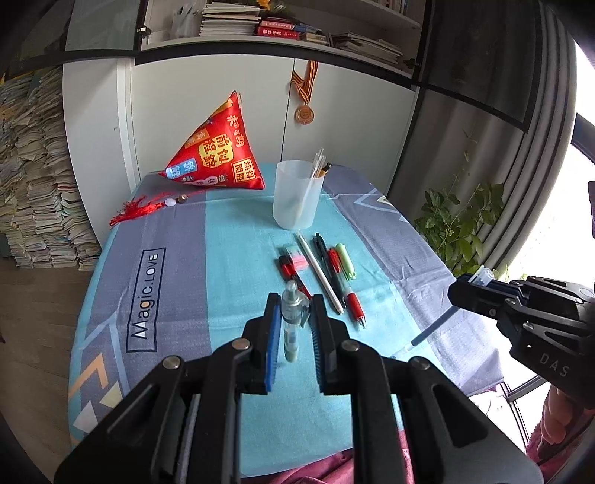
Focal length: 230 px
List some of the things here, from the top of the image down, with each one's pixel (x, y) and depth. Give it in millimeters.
- bronze medal: [304, 115]; 677 mm
- red triangular sachet: [218, 153]; 375 mm
- white plastic cup: [296, 196]; 335 mm
- green potted plant: [451, 229]; 594 mm
- black pen: [318, 241]; 351 mm
- white pencil: [313, 261]; 318 mm
- pink eraser: [300, 262]; 308 mm
- green highlighter: [348, 268]; 313 mm
- red pen: [288, 271]; 297 mm
- red pen: [353, 304]; 266 mm

